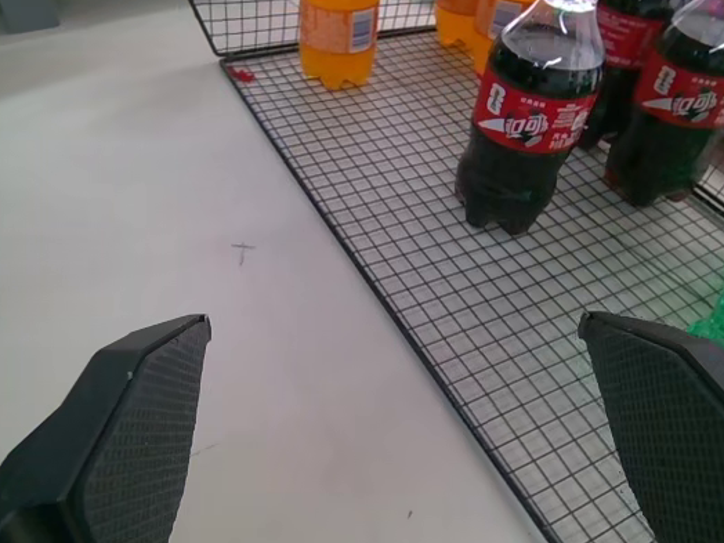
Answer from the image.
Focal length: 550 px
What's the range from the camera to the spot at pixel column 720, row 101 in cm? Roughly is fine. Write numbers in words.

thirty-one centimetres

From where this photo was taken, how far away is the spot at pixel column 677, row 112 in cm? Roughly is fine. Write numbers in words.

thirty-two centimetres

Roughly how far is the spot at pixel column 677, row 112 from the spot at pixel column 216, row 278 in the actual scene in cm? Roughly is fine. Write numbers in words.

twenty-eight centimetres

